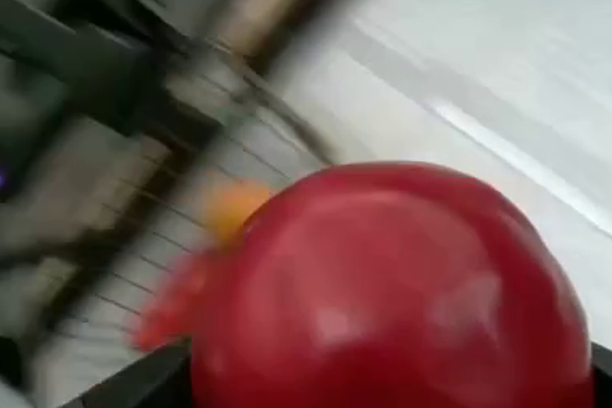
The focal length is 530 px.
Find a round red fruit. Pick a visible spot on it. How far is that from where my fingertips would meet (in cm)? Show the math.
Where the fingertips would meet: at (379, 357), depth ≈ 10.9 cm
Round red fruit: at (393, 334), depth ≈ 7.2 cm
Forward = object depth − fingertip depth = 7.2 − 10.9 = -3.7 cm
Right of the fingertips ≈ -0.2 cm
Down from the fingertips ≈ -0.9 cm
Distance = √(forward² + right² + down²) = √((-3.7)² + (-0.2)² + (-0.9)²) = 3.8 cm
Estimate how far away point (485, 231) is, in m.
0.076
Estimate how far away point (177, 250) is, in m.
0.547
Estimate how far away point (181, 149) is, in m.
0.573
